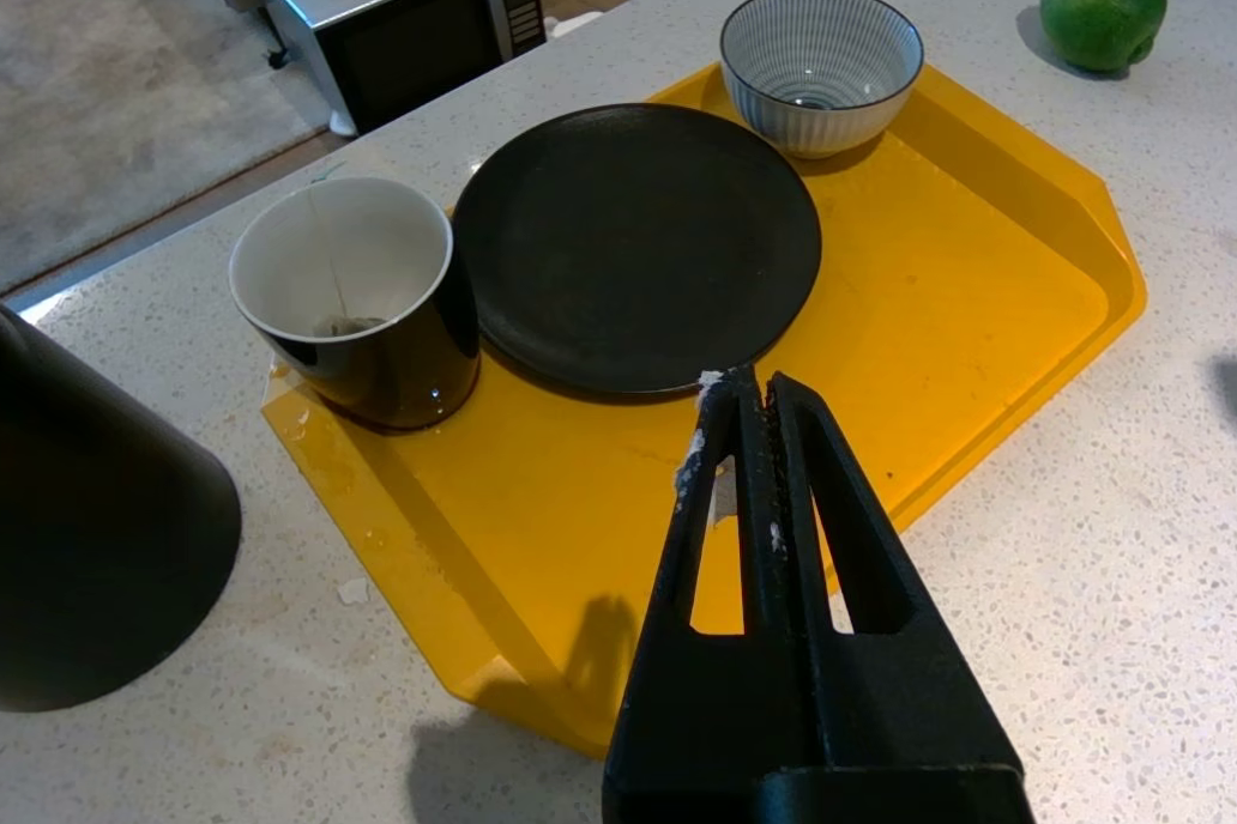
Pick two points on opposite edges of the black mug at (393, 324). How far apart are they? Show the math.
True span ≈ 11.8 cm
Edges: (288, 197), (461, 407)
Span in pixels = √((461 − 288)² + (407 − 197)²) = 272 px
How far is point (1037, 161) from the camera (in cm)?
44.8
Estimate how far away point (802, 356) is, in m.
0.416
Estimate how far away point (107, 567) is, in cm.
29.5
